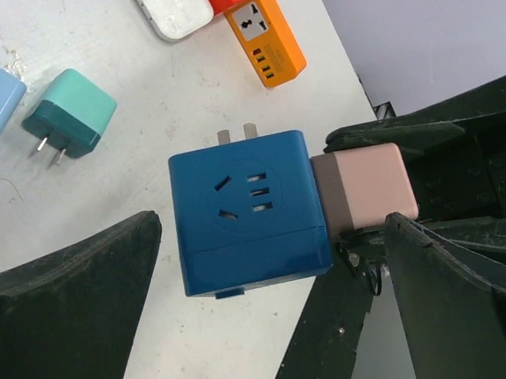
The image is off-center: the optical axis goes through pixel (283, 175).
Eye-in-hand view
**Question:** Find x, y, z, in millimetres, such that the blue cubic plastic socket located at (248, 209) is at the fingertip point plus (x, y, z) along the camera axes x right, y down, z forward.
**Answer:** (-9, -3, 3)

**Question:** from the fingertips to the teal plug, what's the x, y, z offset in millimetres? axes are x right, y down, z forward.
**Answer:** (-131, -52, 92)

